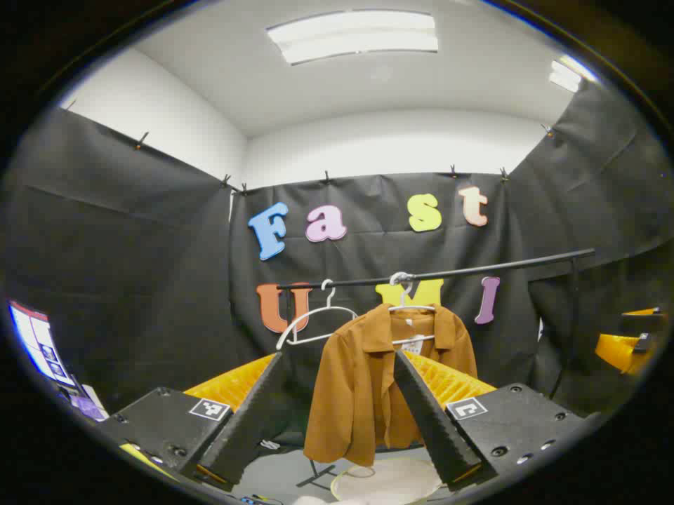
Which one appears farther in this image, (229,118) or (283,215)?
(229,118)

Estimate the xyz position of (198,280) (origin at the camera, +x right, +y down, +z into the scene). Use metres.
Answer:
(-0.656, 0.144, 0.908)

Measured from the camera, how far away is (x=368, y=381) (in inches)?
16.22

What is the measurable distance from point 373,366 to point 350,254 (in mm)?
711

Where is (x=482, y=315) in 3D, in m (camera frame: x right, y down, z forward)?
(0.742, 0.361, 0.928)

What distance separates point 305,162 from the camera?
179.6cm

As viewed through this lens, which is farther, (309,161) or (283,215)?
(309,161)

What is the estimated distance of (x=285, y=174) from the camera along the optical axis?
5.921 feet

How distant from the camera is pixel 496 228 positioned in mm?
996

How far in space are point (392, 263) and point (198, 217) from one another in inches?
39.54

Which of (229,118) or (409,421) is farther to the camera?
(229,118)

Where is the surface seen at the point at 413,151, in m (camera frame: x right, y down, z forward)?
(0.638, -0.964, 1.630)

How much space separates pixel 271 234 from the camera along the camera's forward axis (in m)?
1.158

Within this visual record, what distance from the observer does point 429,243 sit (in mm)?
1043

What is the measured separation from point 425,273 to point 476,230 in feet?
1.323

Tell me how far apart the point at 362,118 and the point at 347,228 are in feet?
5.067

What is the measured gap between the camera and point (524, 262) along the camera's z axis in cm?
34.2

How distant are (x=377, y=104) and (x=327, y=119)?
1.764 ft

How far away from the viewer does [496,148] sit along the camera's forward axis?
4.753 ft

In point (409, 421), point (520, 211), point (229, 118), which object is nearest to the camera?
point (409, 421)

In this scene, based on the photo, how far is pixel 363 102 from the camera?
1.736m

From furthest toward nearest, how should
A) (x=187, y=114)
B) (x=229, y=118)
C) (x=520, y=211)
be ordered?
(x=229, y=118) > (x=187, y=114) > (x=520, y=211)

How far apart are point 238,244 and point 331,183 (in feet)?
2.119
